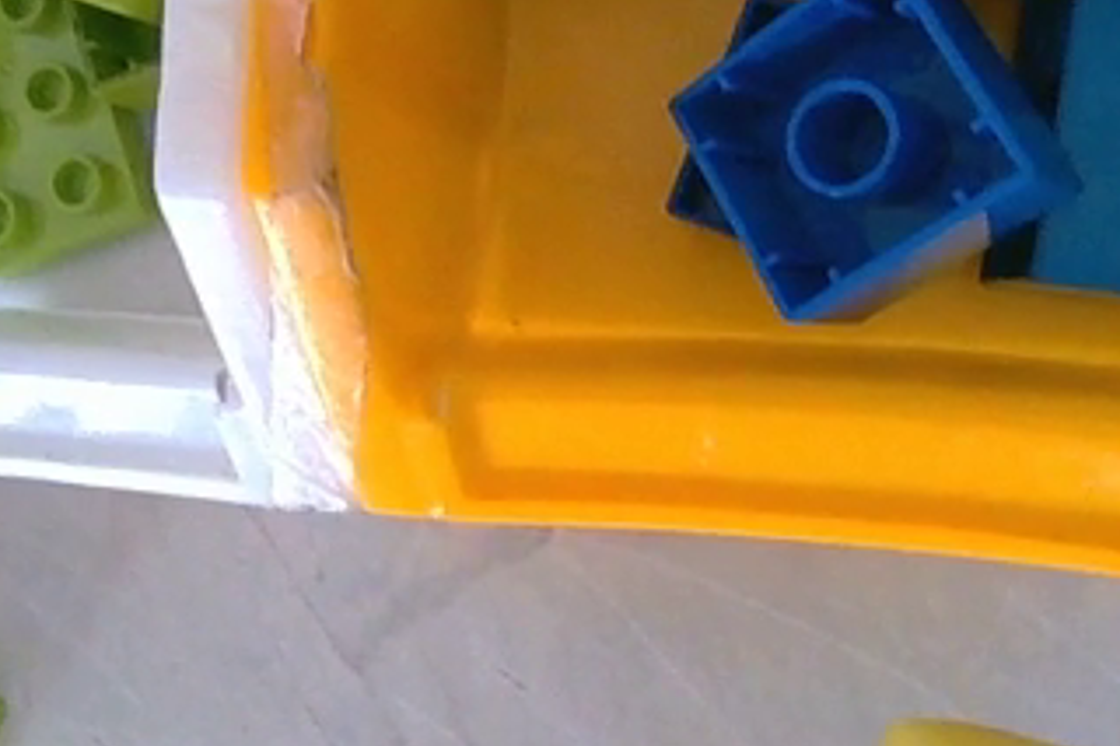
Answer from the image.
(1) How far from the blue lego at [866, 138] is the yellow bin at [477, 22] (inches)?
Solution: As the crow flies, the yellow bin at [477, 22] to the blue lego at [866, 138] is 2.2 inches.
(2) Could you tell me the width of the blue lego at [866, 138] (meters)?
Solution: The blue lego at [866, 138] is roughly 0.034 meters across.
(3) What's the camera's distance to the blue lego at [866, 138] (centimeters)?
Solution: In camera coordinates, the blue lego at [866, 138] has a depth of 16.5 centimeters.
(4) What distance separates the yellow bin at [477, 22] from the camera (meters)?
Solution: The yellow bin at [477, 22] has a depth from the camera of 0.193 meters.
